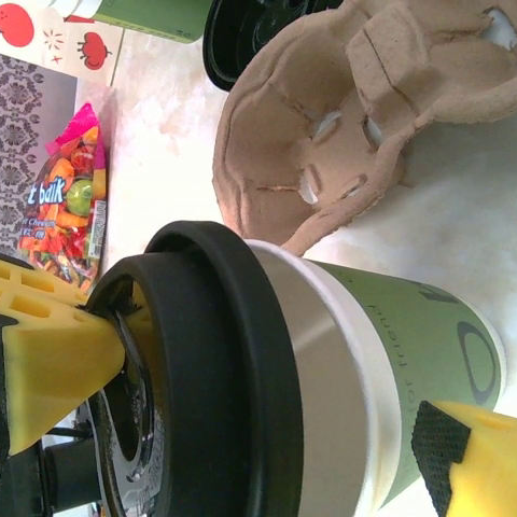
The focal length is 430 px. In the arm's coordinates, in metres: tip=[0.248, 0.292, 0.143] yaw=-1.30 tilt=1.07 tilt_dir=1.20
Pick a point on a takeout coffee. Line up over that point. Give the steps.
Takeout coffee: pixel (295, 389)
Going straight down, the gripper lands at: (483, 370)
Error right in the image: about 0.023 m (as if seen from straight overhead; perspective puts the point's pixel left of the landing spot)
Error up in the image: about 0.010 m (as if seen from straight overhead; perspective puts the point's pixel below the landing spot)
Image right, in the arm's axes = (cos(yaw), sin(yaw)) = (cos(-1.30), sin(-1.30)) = (0.267, -0.964)
Image up, in the arm's axes = (-sin(yaw), cos(yaw)) = (0.964, 0.267)
Move = error right * image right + error up * image up = 0.023 * (0.267, -0.964) + 0.010 * (0.964, 0.267) = (0.016, -0.020) m
New position = tip + move = (0.248, 0.292) + (0.016, -0.020) = (0.264, 0.272) m
Distance to move = sqrt(0.016^2 + (-0.020)^2) = 0.026 m
Already lined up (within 0.02 m)? 0.026 >= 0.02, so no
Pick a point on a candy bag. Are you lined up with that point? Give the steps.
Candy bag: pixel (70, 206)
Going straight down, the gripper lands at: (483, 370)
Error right in the image: about -0.394 m
Error up in the image: about 0.139 m
Image right, in the arm's axes = (cos(yaw), sin(yaw)) = (cos(-1.30), sin(-1.30)) = (0.267, -0.964)
Image up, in the arm's axes = (-sin(yaw), cos(yaw)) = (0.964, 0.267)
Move = error right * image right + error up * image up = -0.394 * (0.267, -0.964) + 0.139 * (0.964, 0.267) = (0.029, 0.417) m
New position = tip + move = (0.248, 0.292) + (0.029, 0.417) = (0.277, 0.709) m
Distance to move = sqrt(0.029^2 + 0.417^2) = 0.418 m
Lined up (within 0.02 m)? 0.418 >= 0.02, so no
